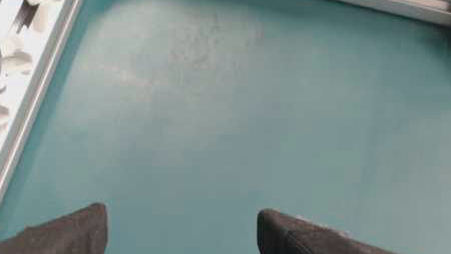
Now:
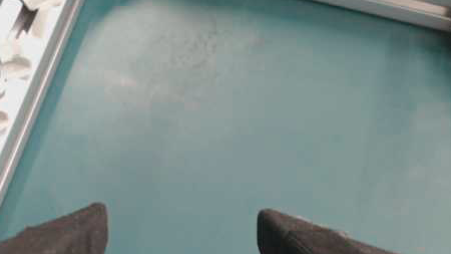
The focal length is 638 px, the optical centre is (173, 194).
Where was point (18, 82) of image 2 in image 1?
[19, 77]
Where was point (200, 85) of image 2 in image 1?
[202, 81]
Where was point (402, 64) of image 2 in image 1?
[404, 60]
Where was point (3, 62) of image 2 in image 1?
[4, 57]
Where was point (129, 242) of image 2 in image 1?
[131, 237]
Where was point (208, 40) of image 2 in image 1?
[210, 36]
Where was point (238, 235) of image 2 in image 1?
[239, 230]
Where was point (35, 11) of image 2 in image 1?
[36, 6]
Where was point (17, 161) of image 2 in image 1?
[18, 156]
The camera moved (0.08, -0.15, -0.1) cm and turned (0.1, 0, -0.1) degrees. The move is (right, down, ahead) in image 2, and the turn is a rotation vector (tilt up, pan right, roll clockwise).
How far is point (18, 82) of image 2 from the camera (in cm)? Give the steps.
Same point in image 1: (19, 77)
Lens distortion: small
Corrected for the turn = (19, 77) rotated by (-0.1, 0, 0.1) degrees = (19, 78)
Parallax in y = 78 - 82 = -4 px, too small to triangulate
Depth ≈ 28.6 cm
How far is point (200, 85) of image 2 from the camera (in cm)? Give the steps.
Same point in image 1: (202, 81)
Lens distortion: small
Corrected for the turn = (202, 81) rotated by (-0.1, 0, 0.1) degrees = (202, 82)
Parallax in y = 82 - 85 = -3 px, too small to triangulate
Depth ≈ 33.5 cm
